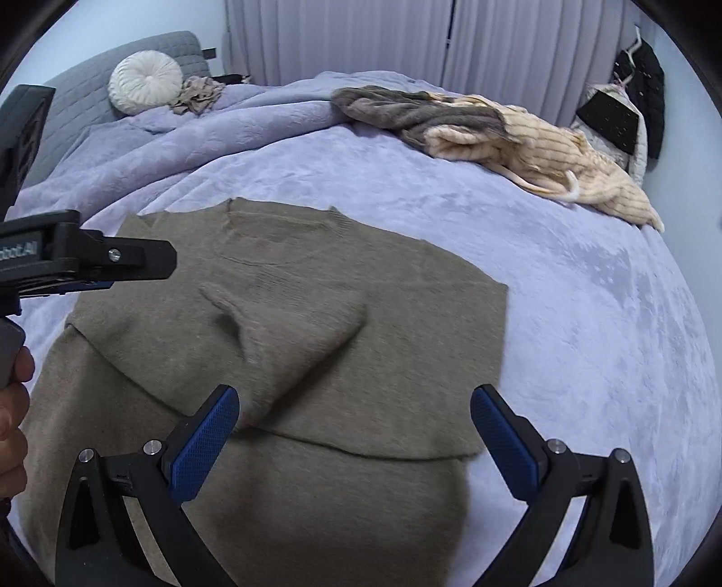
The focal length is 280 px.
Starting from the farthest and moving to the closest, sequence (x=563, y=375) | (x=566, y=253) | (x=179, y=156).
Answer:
(x=179, y=156), (x=566, y=253), (x=563, y=375)

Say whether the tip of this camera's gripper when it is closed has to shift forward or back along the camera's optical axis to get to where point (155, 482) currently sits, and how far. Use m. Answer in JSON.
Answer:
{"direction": "back", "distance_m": 0.082}

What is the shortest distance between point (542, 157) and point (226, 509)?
23.90 inches

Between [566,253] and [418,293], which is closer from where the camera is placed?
[418,293]

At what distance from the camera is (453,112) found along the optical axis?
1.157 feet

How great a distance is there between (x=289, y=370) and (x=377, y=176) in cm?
29.6

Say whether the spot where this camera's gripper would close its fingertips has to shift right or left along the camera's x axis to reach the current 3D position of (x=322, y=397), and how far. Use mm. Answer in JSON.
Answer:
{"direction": "left", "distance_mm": 22}

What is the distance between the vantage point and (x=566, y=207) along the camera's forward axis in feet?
1.125

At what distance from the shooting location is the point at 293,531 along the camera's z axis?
0.395ft

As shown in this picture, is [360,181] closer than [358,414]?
No

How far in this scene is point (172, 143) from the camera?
34.8 cm

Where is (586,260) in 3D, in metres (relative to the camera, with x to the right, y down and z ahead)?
(0.302, -0.063, 0.263)

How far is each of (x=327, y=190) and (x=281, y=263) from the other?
12.8 centimetres

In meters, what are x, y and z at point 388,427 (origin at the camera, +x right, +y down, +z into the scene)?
(0.021, 0.073, 0.158)

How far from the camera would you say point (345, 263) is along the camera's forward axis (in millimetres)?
249

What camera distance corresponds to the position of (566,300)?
0.751 ft

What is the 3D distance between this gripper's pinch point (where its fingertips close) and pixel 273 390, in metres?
0.054

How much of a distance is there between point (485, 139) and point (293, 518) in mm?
515

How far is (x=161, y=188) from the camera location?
1.165 feet

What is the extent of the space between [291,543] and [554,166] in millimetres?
611

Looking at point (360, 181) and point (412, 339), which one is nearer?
point (412, 339)

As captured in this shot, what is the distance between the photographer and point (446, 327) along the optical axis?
201 mm

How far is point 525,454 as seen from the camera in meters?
0.063

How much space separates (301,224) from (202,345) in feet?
0.519

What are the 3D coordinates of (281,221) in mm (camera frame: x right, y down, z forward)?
(-77, -93, 280)

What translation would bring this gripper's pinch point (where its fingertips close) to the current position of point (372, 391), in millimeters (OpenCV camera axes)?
(11, 18, 48)

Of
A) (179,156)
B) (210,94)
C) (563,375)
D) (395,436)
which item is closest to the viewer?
(395,436)
